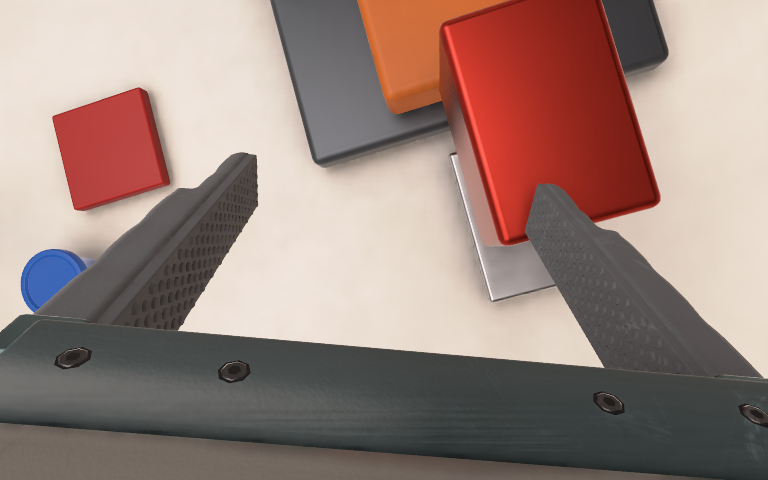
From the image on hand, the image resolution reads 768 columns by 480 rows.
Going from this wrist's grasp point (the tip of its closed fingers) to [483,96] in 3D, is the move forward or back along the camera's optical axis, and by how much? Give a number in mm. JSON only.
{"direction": "forward", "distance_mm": 26}

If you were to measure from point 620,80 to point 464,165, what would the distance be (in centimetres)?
10.1

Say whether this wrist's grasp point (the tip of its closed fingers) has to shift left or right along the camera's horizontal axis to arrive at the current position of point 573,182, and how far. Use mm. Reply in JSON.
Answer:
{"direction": "right", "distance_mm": 87}

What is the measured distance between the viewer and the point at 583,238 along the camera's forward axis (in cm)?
15.7

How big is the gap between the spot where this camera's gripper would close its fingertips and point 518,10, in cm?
11.5

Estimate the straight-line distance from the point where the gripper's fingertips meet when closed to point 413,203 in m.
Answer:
0.236

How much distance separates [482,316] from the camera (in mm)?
433

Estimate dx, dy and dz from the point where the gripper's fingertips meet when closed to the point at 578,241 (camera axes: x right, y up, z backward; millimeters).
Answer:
(61, -21, 48)

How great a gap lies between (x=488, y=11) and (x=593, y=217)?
115 mm

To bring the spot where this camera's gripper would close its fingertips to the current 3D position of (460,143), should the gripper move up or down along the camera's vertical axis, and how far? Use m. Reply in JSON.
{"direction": "up", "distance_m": 0.039}

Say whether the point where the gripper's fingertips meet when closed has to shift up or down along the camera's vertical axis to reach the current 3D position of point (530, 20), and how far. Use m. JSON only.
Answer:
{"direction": "up", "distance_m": 0.088}

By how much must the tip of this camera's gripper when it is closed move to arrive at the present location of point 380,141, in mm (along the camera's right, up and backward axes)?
(-8, 68, -210)

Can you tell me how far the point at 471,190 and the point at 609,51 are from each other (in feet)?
0.355

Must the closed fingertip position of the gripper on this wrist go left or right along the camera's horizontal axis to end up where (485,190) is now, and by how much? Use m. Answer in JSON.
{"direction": "right", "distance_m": 0.046}

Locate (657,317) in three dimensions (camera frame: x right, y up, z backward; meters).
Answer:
(0.069, -0.020, -0.118)

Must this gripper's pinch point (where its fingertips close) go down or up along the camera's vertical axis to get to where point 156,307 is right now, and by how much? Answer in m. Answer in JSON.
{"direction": "down", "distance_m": 0.037}

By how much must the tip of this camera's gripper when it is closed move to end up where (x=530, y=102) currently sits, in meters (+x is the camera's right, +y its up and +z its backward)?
(0.067, 0.048, -0.023)

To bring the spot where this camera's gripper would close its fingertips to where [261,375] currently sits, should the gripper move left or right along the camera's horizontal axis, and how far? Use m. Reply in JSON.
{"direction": "left", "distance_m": 0.024}

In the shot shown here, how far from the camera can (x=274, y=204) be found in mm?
458

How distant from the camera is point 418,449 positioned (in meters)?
0.064
